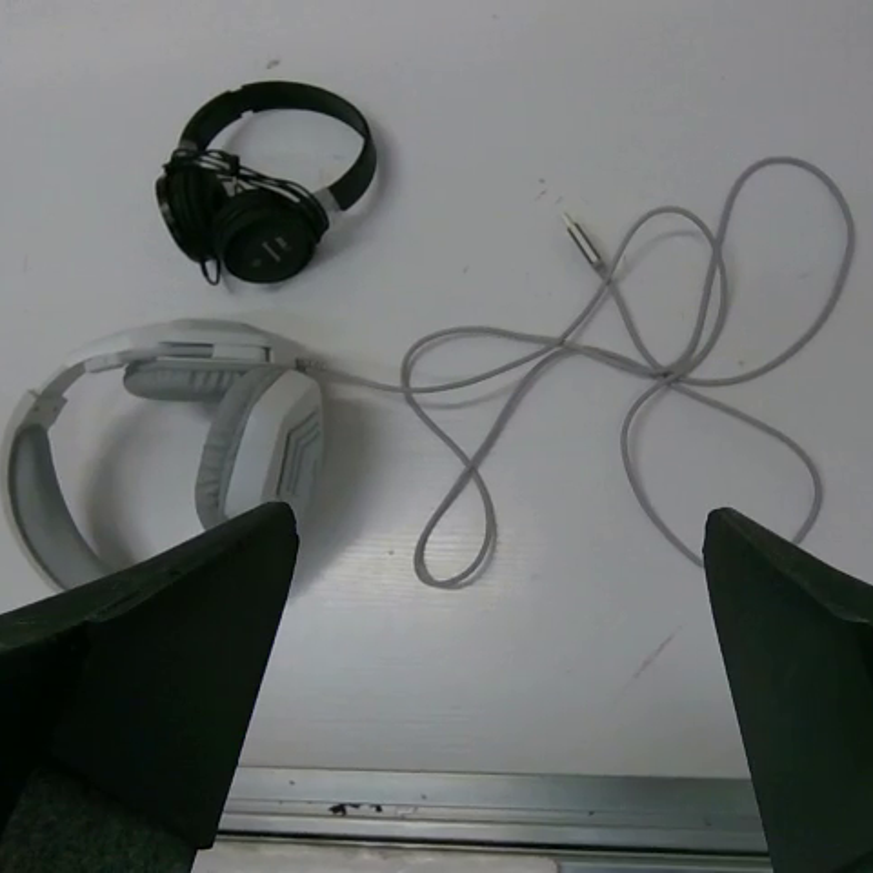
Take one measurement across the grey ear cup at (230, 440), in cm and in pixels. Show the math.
True span ~ 9.7 cm
Opposite edges: (200, 518), (260, 367)
Apparent span = sqrt((260 - 200)**2 + (518 - 367)**2) = 162 px
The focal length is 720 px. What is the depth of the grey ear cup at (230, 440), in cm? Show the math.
Distance from the camera = focal length * true span / apparent span = 720 * 9.7 / 162 = 43.1 cm
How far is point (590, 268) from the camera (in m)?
0.514
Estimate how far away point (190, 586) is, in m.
0.104
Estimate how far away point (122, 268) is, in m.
0.572
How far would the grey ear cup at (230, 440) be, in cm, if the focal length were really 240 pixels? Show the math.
Distance from the camera = focal length * true span / apparent span = 240 * 9.7 / 162 = 14.4 cm
